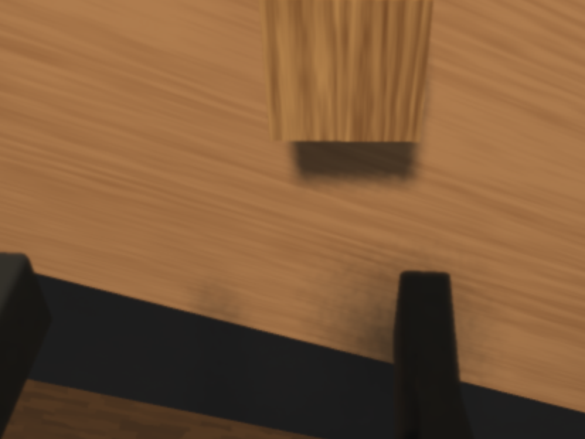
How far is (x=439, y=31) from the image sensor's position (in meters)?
0.218

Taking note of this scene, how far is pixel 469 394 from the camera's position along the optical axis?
13.66 inches

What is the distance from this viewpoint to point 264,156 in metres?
0.254

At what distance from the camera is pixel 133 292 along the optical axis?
0.307 m

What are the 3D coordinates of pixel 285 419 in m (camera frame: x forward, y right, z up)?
(0.369, -0.003, -0.102)

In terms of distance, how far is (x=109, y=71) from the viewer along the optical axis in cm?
23.5

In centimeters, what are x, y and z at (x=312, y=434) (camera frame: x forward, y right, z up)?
(37.7, 1.1, -11.2)

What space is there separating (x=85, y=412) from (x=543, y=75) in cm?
178.6

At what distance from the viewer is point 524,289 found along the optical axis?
0.962 ft

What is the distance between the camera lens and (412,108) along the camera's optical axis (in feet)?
0.618

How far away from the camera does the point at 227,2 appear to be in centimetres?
21.6

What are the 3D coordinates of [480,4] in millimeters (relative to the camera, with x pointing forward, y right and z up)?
(211, 56, 64)

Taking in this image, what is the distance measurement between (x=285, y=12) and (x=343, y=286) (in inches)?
5.85

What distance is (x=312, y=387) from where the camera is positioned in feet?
1.145
